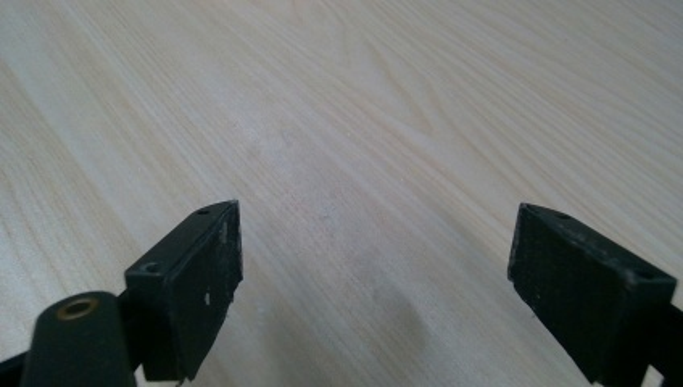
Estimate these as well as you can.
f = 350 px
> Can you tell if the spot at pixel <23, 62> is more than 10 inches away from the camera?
No.
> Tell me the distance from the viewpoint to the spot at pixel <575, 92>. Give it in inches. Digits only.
7.8
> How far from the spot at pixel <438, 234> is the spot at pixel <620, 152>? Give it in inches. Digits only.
4.7
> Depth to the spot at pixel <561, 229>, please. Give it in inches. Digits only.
3.1
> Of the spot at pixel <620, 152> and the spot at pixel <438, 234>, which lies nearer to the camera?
spot at pixel <438, 234>
